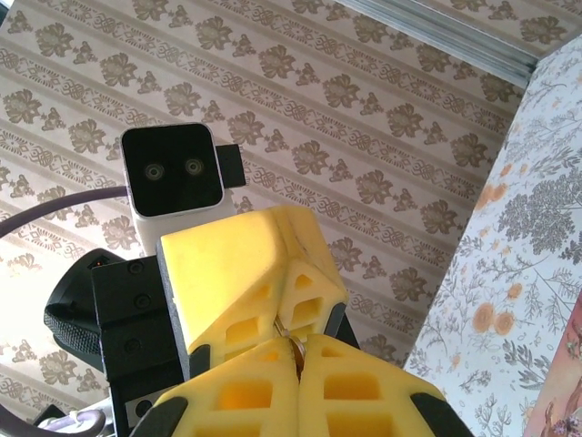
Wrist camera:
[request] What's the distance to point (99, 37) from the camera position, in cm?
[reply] The camera sees point (99, 37) at a depth of 68.6 cm.
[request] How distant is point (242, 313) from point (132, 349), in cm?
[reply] Straight-line distance, point (132, 349) to point (242, 313): 7.7 cm.
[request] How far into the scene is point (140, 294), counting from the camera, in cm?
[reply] The range from the camera to point (140, 294) is 14.4 cm.
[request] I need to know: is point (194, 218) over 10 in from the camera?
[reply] no
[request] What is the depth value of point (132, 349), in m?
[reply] Measured from the camera, point (132, 349) is 0.137 m away.
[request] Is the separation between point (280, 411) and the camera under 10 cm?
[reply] yes
